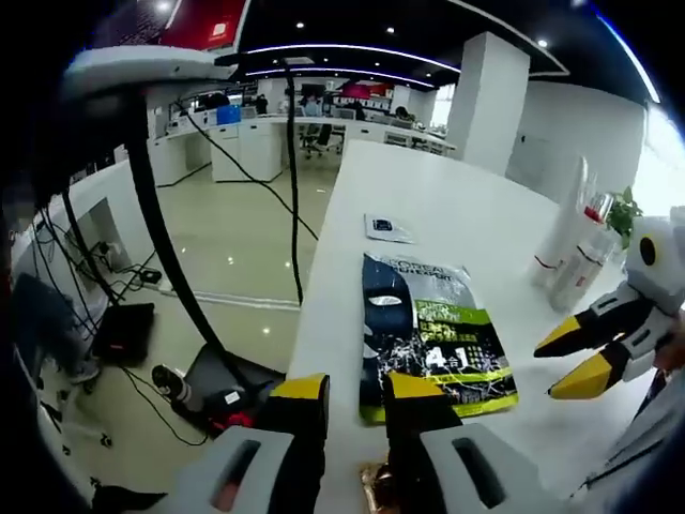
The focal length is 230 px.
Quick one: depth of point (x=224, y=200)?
189.4 centimetres

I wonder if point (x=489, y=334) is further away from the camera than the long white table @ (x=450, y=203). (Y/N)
N

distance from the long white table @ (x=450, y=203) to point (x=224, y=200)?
216.7 centimetres

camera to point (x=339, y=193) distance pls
34.7 centimetres

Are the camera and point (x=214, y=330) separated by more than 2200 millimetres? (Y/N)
N

